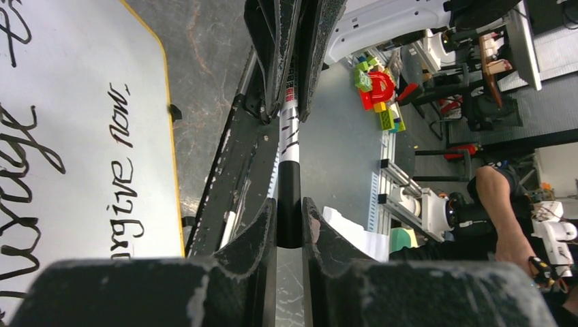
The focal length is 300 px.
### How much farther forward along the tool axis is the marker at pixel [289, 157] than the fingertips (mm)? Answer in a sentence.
Measured along the approach axis, the fingertips are short of the marker at pixel [289, 157] by 14mm.

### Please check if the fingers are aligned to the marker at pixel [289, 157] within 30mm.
yes

